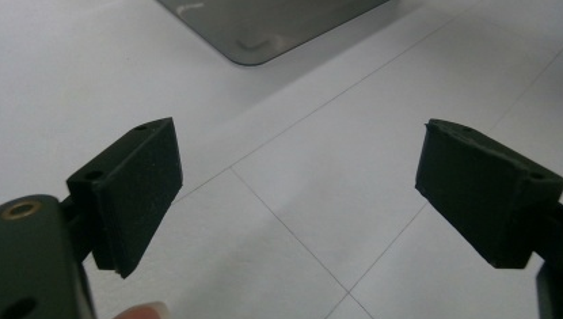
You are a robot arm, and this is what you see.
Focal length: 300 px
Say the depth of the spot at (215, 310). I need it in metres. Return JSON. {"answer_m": 0.131}
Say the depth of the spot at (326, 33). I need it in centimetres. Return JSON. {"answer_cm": 26.4}
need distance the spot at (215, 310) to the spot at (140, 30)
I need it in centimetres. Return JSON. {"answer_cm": 22.9}
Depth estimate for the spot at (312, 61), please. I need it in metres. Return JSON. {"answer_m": 0.239}
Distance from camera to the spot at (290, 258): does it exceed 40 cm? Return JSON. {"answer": false}
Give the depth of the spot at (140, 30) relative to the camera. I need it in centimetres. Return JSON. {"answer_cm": 24.6}
